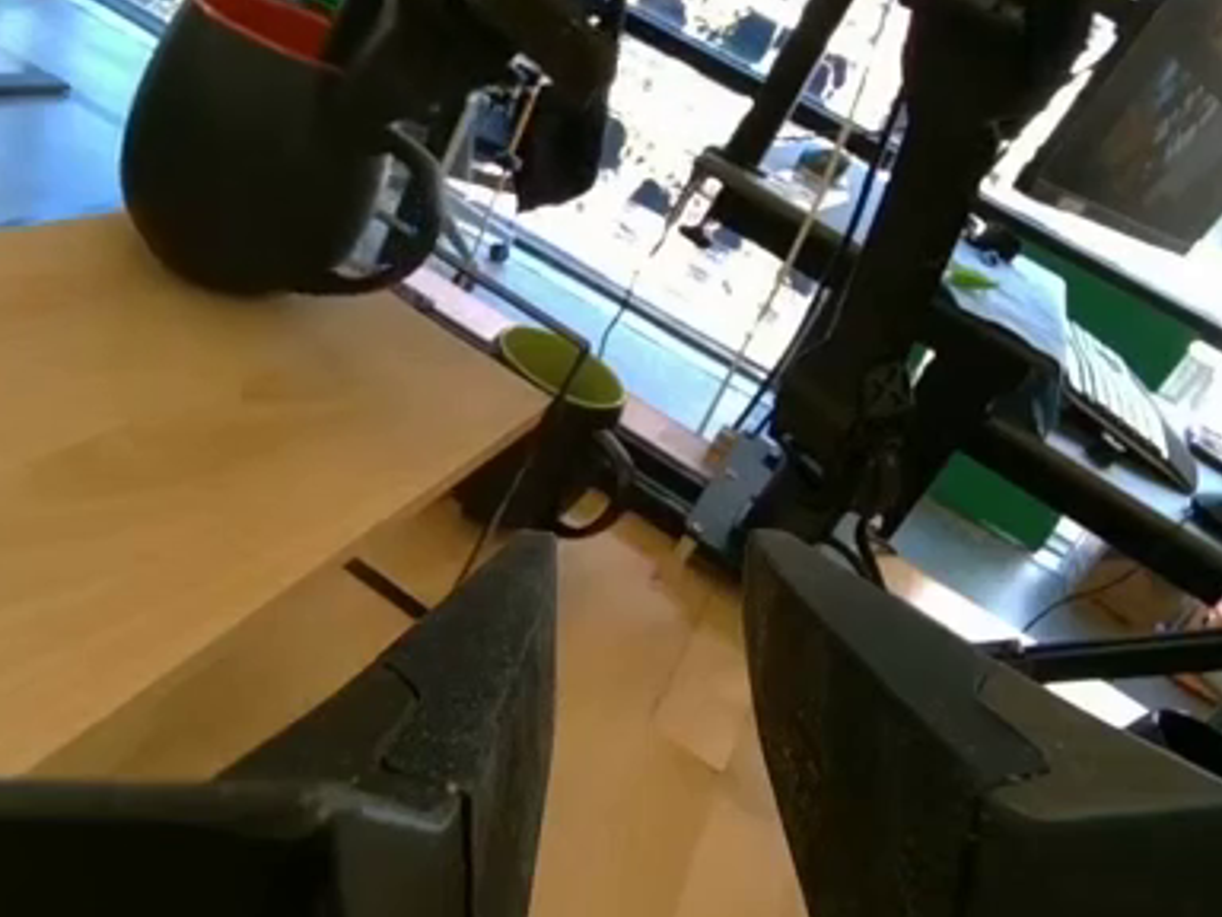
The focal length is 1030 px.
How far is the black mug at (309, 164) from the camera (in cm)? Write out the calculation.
Actual size ≈ 12.4 cm
Opposite edges: (136, 107), (441, 208)
Size in pixels = √((441 − 136)² + (208 − 107)²) = 321 px
Depth = focal length × actual size ÷ size in pixels = 1030 × 12.4 ÷ 321 = 39.8 cm
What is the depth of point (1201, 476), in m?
1.25
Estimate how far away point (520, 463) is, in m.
0.60
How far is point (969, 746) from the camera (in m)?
0.06
